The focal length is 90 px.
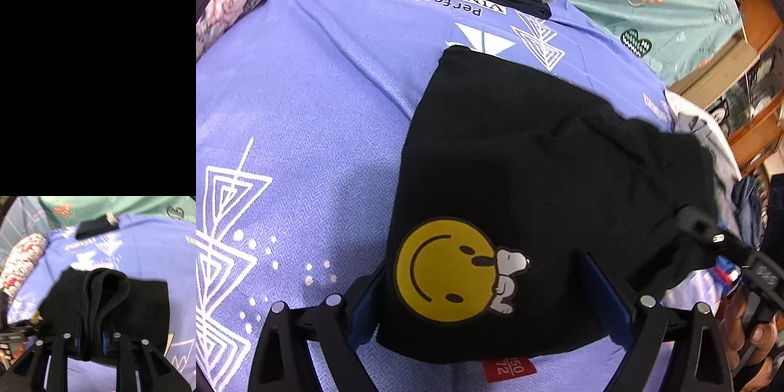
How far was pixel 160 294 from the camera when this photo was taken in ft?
0.52

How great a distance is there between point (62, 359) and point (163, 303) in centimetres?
18.3

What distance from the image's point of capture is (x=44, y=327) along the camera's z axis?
16.1 centimetres

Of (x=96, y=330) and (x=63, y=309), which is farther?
(x=63, y=309)

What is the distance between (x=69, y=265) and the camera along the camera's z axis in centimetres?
34.9

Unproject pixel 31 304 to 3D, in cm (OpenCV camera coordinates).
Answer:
(-27.5, 4.4, 31.2)

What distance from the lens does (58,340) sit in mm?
66

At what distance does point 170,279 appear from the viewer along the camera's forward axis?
0.18 meters

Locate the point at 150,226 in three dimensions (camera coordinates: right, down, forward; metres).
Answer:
(0.243, -0.305, 0.290)

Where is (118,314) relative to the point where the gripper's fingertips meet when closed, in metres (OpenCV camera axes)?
(0.042, -0.002, 0.026)

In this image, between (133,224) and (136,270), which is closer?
(136,270)

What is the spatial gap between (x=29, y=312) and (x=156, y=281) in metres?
0.42

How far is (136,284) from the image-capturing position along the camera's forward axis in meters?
0.18

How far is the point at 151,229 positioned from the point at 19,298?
754mm

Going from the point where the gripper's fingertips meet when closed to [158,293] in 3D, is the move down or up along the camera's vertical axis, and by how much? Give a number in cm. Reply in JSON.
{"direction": "up", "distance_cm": 3.9}

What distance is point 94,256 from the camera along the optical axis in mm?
321

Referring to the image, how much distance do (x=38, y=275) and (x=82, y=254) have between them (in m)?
0.28

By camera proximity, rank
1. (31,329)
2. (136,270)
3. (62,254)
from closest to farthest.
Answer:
(31,329) → (136,270) → (62,254)

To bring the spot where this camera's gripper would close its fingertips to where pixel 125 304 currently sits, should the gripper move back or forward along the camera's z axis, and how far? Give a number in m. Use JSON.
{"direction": "forward", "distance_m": 0.033}

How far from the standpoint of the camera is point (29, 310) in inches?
11.68

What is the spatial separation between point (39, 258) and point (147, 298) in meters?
0.70

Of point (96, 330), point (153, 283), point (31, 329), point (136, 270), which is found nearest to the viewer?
point (96, 330)

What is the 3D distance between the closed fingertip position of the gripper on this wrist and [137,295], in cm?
9.7

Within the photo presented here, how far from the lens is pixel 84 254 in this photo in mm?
347

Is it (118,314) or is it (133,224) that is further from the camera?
(133,224)

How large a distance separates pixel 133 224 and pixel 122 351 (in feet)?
1.61

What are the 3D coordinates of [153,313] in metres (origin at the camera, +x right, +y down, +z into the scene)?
(0.100, 0.035, 0.142)
